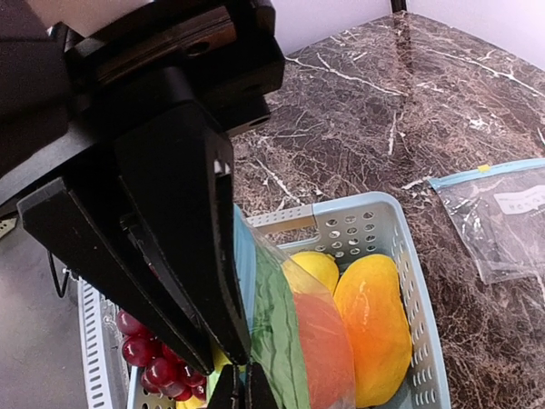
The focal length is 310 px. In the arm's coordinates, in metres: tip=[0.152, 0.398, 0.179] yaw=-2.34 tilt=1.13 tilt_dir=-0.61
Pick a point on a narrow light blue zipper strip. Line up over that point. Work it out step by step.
Narrow light blue zipper strip: pixel (505, 167)
Spot straight below the gripper: (317, 402)
Gap right in the image ≈ 0.255 m
Gap up in the image ≈ 0.192 m
Image right, in the arm's axes = (cos(yaw), sin(yaw)) = (cos(-2.34), sin(-2.34)) = (-0.696, -0.718)
Image up, in the arm's axes = (-sin(yaw), cos(yaw)) = (0.718, -0.696)
Move = gap right × image right + gap up × image up = 0.255 × (-0.696, -0.718) + 0.192 × (0.718, -0.696) = (-0.040, -0.317) m
Goal = tip + move = (0.152, 0.398) + (-0.040, -0.317) = (0.112, 0.081) m
Distance to move = √((-0.040)² + (-0.317)²) = 0.320 m
Lined up already (within 0.02 m)? 0.320 ≥ 0.02, so no
